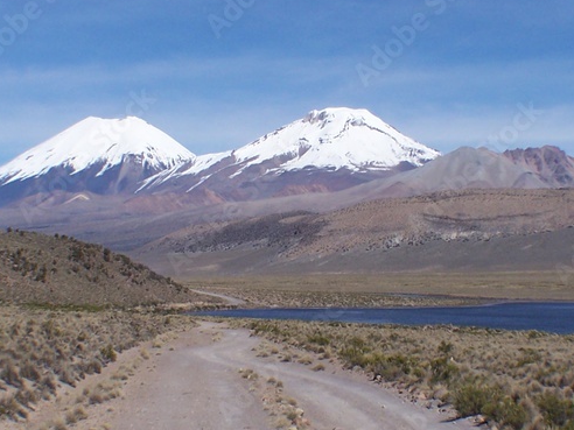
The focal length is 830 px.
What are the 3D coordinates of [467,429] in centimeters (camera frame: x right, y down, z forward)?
(323, 385, 1459)

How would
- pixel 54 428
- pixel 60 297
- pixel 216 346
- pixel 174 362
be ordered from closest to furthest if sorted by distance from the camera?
1. pixel 54 428
2. pixel 174 362
3. pixel 216 346
4. pixel 60 297

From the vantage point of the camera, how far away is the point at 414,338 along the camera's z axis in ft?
109

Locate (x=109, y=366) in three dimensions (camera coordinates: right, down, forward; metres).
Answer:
(-5.14, 4.43, 24.42)

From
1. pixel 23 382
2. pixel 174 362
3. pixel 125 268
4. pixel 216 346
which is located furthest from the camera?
pixel 125 268

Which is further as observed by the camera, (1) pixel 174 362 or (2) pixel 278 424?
(1) pixel 174 362

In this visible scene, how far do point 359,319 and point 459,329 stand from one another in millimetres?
16909

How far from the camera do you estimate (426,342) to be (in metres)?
31.4

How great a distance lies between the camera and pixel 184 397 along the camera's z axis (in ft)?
60.8

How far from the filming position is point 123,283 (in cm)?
6868

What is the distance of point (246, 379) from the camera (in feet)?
72.7

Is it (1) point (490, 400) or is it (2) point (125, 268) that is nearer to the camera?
(1) point (490, 400)

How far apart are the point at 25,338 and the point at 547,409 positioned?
14.3 m

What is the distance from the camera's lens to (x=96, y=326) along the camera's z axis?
111 ft

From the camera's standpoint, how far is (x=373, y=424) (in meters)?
15.3

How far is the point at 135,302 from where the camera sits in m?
66.4

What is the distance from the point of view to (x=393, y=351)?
27657 millimetres

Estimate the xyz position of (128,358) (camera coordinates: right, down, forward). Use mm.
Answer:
(-5100, 4679, 27241)

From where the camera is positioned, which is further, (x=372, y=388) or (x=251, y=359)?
(x=251, y=359)

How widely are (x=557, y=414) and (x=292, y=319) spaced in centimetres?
4037

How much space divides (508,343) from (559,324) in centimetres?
2579

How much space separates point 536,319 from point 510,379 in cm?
4231

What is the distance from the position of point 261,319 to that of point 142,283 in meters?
23.8
